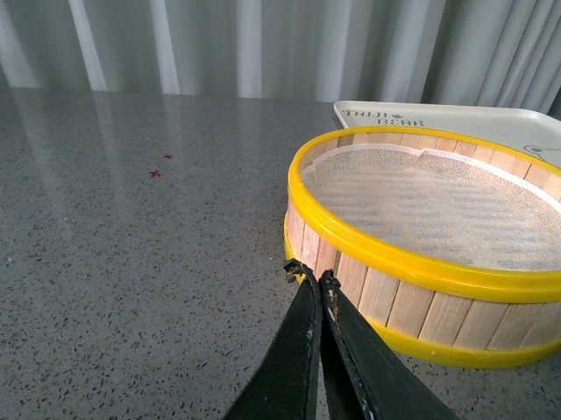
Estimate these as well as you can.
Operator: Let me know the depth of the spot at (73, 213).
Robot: ~31.6 cm
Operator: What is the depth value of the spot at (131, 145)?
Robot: ~45.4 cm
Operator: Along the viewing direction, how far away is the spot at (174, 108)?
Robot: ~59.7 cm
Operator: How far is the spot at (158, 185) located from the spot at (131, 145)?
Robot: ~12.4 cm
